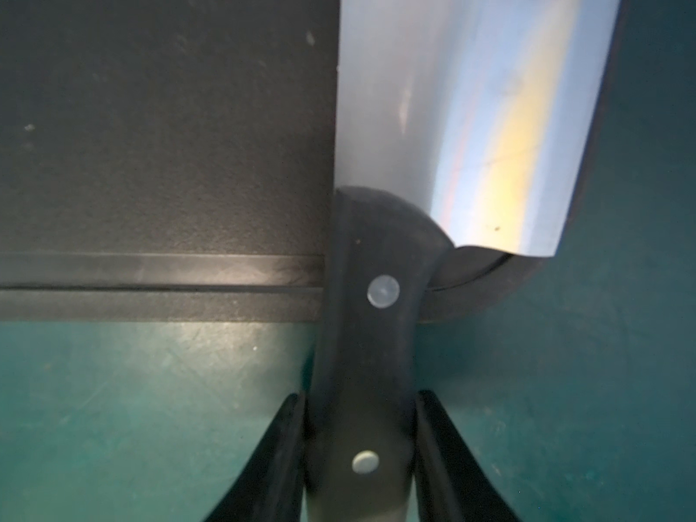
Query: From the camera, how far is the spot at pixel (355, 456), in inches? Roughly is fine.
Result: 3 in
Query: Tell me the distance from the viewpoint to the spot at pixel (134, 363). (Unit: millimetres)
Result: 95 mm
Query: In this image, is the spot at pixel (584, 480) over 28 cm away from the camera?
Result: No
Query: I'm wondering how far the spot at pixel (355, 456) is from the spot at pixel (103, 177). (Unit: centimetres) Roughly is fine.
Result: 10 cm
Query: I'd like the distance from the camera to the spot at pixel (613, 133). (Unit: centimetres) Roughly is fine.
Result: 8 cm
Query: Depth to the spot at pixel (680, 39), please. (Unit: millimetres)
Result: 76 mm
